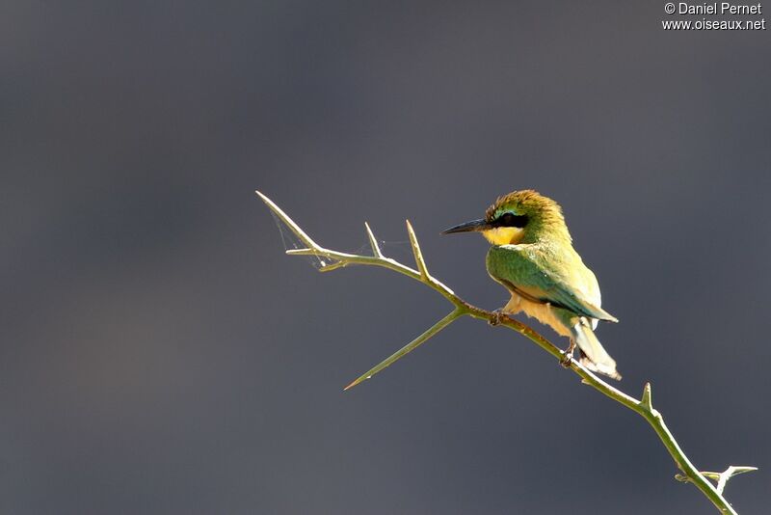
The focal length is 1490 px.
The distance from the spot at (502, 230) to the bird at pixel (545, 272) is 6.7 centimetres.
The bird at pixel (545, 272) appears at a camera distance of 67.6 centimetres.
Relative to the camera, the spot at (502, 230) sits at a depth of 73.8 centimetres.
